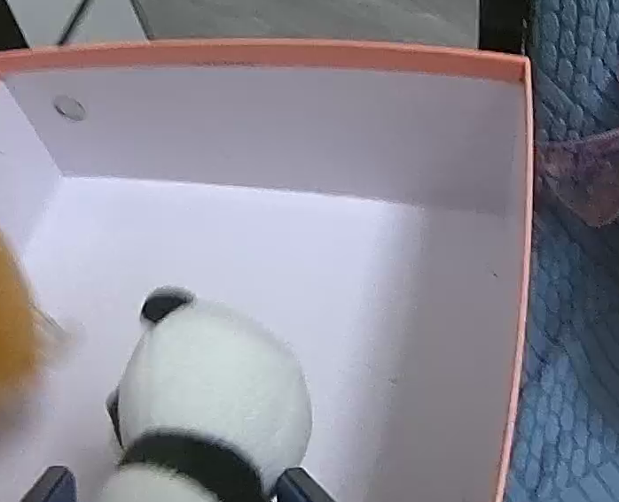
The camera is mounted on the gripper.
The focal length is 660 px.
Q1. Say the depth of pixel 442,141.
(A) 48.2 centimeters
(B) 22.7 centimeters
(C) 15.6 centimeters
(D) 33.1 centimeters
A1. D

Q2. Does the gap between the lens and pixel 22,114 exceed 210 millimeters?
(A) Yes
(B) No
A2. A

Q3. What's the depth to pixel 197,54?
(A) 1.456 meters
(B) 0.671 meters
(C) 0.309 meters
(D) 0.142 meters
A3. C

